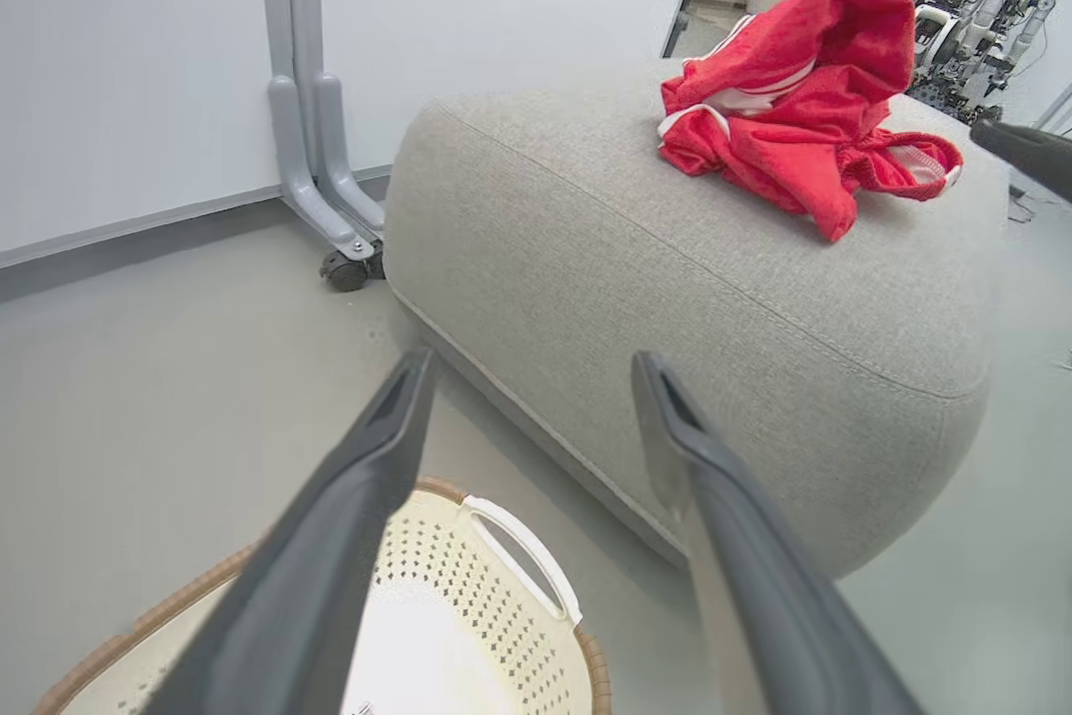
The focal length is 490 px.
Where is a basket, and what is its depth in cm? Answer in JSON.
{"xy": [479, 596], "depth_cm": 39.8}
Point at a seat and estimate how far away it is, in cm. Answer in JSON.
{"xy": [680, 275], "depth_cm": 34.5}
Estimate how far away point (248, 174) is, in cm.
70.1
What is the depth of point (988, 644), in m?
0.531
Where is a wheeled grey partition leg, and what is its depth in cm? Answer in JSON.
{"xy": [300, 170], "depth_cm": 73.8}
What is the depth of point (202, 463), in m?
0.497
